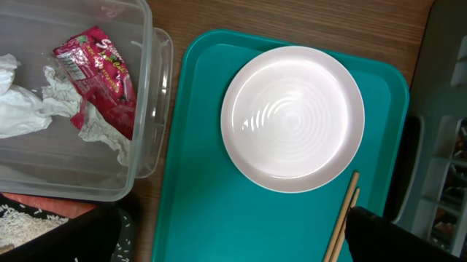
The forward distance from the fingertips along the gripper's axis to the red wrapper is 210mm.
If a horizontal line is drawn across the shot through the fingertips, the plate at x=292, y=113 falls above it.
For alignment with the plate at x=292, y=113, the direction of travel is right.
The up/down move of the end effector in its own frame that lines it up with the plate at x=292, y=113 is 45mm down.
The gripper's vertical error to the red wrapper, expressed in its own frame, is 32mm up.
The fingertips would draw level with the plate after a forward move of 224mm.
